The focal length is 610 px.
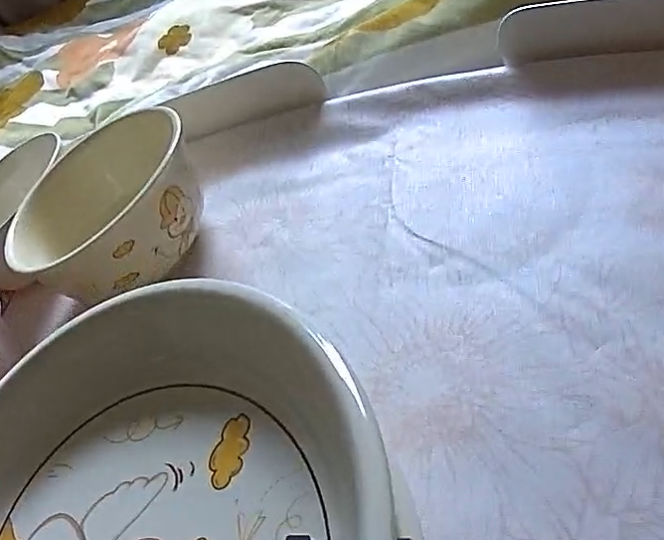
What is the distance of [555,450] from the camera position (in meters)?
0.179

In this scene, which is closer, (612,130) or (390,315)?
(390,315)

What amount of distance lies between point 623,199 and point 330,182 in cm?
14.1

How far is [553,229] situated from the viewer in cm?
23.7

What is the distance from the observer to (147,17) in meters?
1.156

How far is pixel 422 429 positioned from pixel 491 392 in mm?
27

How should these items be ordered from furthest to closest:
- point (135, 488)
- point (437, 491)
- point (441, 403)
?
point (441, 403), point (437, 491), point (135, 488)

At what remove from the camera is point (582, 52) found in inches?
11.56

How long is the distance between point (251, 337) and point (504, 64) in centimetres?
23.4

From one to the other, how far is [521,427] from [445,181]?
0.127m

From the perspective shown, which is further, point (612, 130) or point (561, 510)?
point (612, 130)

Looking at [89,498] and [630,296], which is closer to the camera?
[89,498]

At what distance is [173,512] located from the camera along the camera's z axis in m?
0.149

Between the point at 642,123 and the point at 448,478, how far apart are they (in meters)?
0.190

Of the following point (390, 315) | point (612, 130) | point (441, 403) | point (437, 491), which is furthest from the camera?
point (612, 130)

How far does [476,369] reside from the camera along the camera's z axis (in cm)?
21.0

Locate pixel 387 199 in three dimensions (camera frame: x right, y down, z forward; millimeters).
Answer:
(25, -33, 284)

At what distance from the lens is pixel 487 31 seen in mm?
597

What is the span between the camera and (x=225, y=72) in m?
0.854

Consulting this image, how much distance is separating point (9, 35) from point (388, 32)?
117.7 cm

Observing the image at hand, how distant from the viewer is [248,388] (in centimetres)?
15.8

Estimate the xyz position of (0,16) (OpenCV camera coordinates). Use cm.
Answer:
(-88.7, -74.5, 140.3)

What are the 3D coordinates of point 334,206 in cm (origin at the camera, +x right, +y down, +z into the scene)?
(0.1, -3.1, 29.5)
